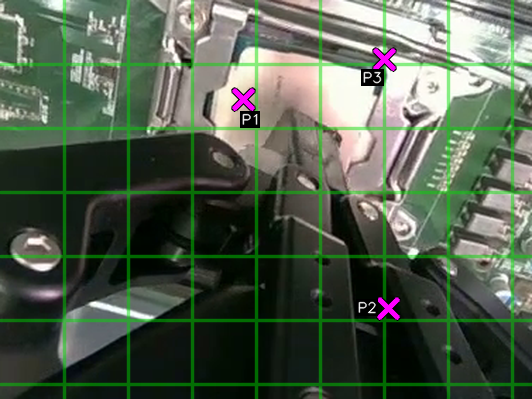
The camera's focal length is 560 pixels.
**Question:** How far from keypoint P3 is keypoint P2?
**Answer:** 8.2 cm

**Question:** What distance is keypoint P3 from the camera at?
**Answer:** 15.6 cm

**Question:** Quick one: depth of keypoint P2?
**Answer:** 10.0 cm

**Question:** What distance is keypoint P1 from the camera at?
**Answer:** 16.4 cm

